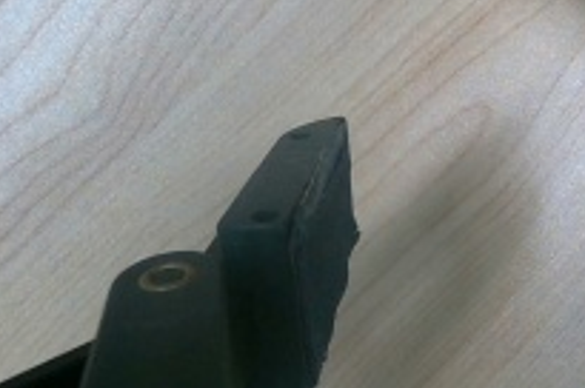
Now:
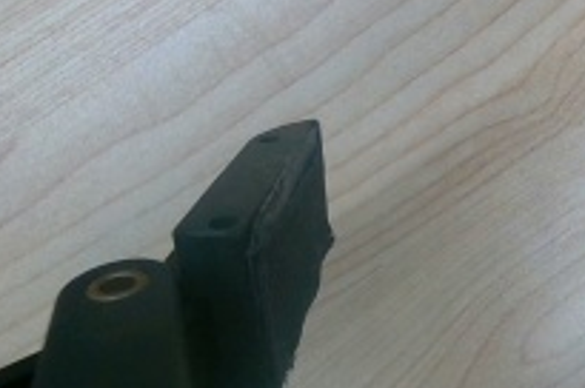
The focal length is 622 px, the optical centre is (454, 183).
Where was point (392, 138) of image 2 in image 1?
out of view
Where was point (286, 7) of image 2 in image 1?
out of view
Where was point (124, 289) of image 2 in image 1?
on the gripper
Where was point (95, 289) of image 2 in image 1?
on the gripper
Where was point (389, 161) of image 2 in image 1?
out of view
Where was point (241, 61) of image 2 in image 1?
out of view
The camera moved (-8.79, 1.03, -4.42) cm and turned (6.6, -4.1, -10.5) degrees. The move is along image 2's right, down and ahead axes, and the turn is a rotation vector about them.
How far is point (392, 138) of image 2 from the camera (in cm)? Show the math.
Same point in image 1: out of view, so can't triangulate
Depth by eye ≈ 17.6 cm
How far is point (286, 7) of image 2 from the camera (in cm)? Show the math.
Same point in image 1: out of view, so can't triangulate
Depth by eye ≈ 17.6 cm
